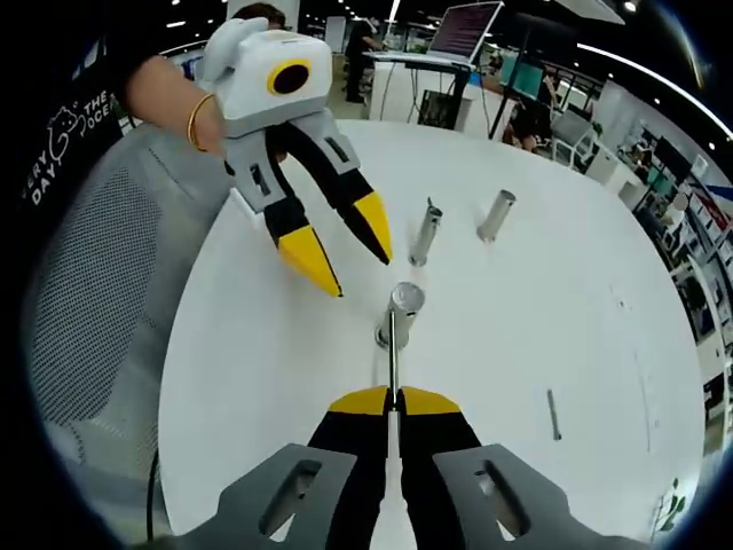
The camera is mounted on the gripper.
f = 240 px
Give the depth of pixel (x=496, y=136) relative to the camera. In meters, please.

About 1.658 m.

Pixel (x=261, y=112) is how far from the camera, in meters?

It's roughly 0.109 m from the lens.

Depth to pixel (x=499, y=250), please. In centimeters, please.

I'd say 26.1 cm.

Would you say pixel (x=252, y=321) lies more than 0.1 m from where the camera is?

Yes

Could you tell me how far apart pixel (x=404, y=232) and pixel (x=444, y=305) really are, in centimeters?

Approximately 9.3 cm.

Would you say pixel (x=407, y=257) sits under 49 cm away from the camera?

Yes

